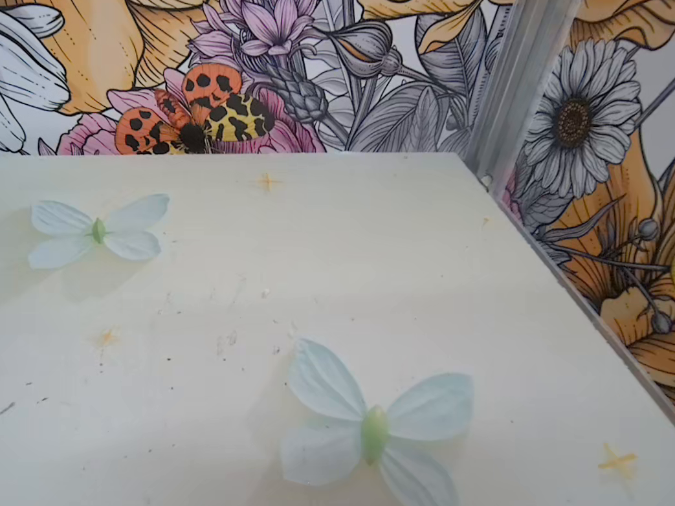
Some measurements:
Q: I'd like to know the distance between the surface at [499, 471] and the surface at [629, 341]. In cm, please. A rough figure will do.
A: 20 cm
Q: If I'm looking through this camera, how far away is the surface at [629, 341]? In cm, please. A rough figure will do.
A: 36 cm
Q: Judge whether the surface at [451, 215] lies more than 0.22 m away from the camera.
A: yes
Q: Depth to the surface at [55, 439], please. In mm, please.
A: 195 mm
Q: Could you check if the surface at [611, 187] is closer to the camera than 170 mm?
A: no
